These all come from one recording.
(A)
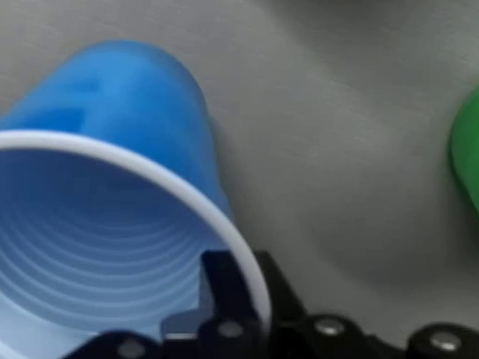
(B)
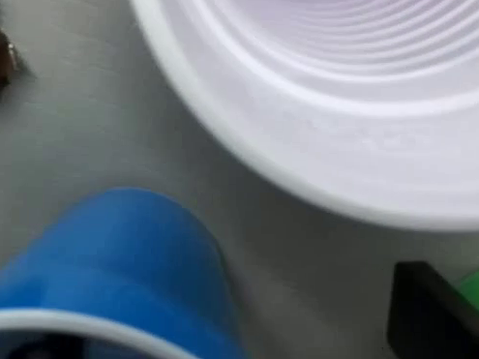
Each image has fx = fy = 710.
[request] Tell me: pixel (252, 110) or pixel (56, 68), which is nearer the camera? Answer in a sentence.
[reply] In this photo, of pixel (252, 110) and pixel (56, 68), the one closer to the camera is pixel (252, 110).
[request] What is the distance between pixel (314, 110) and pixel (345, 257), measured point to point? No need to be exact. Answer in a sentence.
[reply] Measured in 3D, the distance from pixel (314, 110) to pixel (345, 257) is 124 mm.
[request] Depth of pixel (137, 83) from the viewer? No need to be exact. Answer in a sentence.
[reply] The distance from the camera to pixel (137, 83) is 210 mm.
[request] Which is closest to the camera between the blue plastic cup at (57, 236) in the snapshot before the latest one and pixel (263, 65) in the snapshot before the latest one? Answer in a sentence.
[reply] Between the blue plastic cup at (57, 236) in the snapshot before the latest one and pixel (263, 65) in the snapshot before the latest one, the one that comes first in depth is the blue plastic cup at (57, 236) in the snapshot before the latest one.
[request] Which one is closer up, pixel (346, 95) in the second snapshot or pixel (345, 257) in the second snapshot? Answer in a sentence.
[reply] For pixel (346, 95) in the second snapshot versus pixel (345, 257) in the second snapshot, closer to the camera is pixel (346, 95) in the second snapshot.
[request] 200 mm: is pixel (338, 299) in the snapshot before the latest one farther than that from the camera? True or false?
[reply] true
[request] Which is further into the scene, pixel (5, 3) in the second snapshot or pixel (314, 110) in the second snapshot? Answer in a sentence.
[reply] For pixel (5, 3) in the second snapshot versus pixel (314, 110) in the second snapshot, the deeper object is pixel (5, 3) in the second snapshot.
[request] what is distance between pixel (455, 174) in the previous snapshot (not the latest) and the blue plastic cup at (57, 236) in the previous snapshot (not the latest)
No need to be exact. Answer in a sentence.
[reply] The direct distance between pixel (455, 174) in the previous snapshot (not the latest) and the blue plastic cup at (57, 236) in the previous snapshot (not the latest) works out to 170 mm.
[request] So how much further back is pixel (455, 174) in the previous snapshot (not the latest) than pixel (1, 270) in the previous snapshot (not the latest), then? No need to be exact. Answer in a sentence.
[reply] From the viewpoint, pixel (455, 174) in the previous snapshot (not the latest) is farther than pixel (1, 270) in the previous snapshot (not the latest) by approximately 113 mm.
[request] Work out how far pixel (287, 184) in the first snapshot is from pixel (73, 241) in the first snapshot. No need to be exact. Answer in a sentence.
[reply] The distance separating pixel (287, 184) in the first snapshot and pixel (73, 241) in the first snapshot is roughly 114 mm.
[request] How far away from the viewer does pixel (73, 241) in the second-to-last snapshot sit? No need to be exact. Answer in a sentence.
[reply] The range from the camera to pixel (73, 241) in the second-to-last snapshot is 211 mm.
